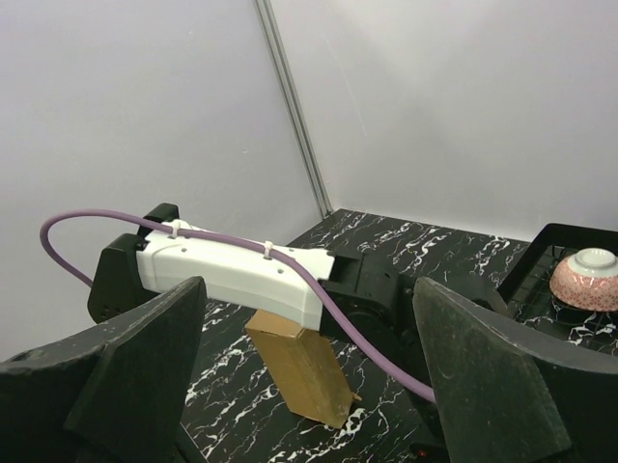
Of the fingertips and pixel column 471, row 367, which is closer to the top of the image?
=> the fingertips
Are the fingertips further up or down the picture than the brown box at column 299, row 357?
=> up
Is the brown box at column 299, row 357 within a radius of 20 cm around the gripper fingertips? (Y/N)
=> N
